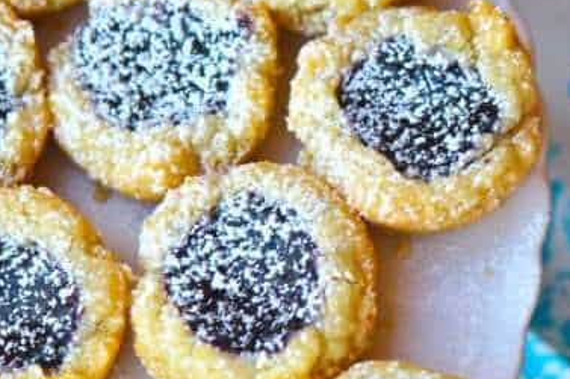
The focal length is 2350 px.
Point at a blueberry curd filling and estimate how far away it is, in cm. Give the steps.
Position in the image: (157, 62)
Endpoints: (76, 68), (236, 58)
Apparent span = √((236 - 76)² + (68 - 58)²) = 160 px
Actual span ≈ 3.0 cm
Distance from the camera = focal length × actual span / apparent span = 2350 × 3.0 / 160 = 44.1 cm
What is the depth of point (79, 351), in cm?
42.5
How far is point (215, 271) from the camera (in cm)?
42.8
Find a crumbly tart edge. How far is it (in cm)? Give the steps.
Position in the image: (304, 345)
Endpoints: (156, 378), (356, 215)
Apparent span = √((356 - 156)² + (378 - 215)²) = 258 px
Actual span ≈ 4.6 cm
Distance from the camera = focal length × actual span / apparent span = 2350 × 4.6 / 258 = 41.9 cm
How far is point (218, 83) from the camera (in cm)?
44.3
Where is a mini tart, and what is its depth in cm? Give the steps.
Position in the image: (421, 115)
Endpoints: (291, 106), (542, 124)
Apparent span = √((542 - 291)² + (124 - 106)²) = 252 px
Actual span ≈ 4.7 cm
Distance from the camera = focal length × actual span / apparent span = 2350 × 4.7 / 252 = 43.8 cm
